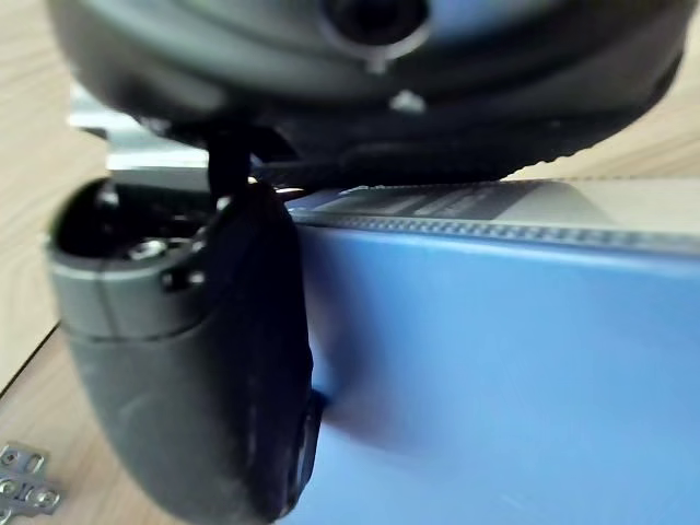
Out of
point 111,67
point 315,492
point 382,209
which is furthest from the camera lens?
point 315,492

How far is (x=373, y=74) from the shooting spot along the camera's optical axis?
44 mm

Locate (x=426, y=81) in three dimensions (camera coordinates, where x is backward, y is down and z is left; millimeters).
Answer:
(-44, -25, -9)

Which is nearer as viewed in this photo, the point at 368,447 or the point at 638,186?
the point at 638,186

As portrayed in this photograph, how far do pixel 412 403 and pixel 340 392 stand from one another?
0.061 ft

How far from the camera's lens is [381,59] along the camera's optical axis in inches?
1.65

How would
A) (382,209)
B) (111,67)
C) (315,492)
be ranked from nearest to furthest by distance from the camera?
(111,67), (382,209), (315,492)

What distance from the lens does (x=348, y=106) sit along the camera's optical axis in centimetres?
4.8

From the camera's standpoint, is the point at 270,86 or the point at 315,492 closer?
the point at 270,86

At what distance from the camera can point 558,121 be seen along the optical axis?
0.05 meters

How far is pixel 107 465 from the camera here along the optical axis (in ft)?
0.83

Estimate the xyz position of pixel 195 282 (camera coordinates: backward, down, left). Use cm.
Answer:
(-4.3, 0.2, 2.1)

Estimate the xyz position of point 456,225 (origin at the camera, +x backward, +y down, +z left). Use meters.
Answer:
(-0.051, -0.006, -0.015)

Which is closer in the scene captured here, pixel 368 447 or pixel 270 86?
pixel 270 86

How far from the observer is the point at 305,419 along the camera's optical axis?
7.3 centimetres

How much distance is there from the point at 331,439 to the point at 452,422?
3.8 centimetres

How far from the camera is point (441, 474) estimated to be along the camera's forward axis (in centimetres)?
7.0

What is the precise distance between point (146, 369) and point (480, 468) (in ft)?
0.20

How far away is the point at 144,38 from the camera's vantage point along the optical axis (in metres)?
0.04

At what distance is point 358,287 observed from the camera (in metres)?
0.06

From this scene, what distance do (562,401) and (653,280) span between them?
0.87 inches

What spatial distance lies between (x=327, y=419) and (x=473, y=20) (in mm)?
85
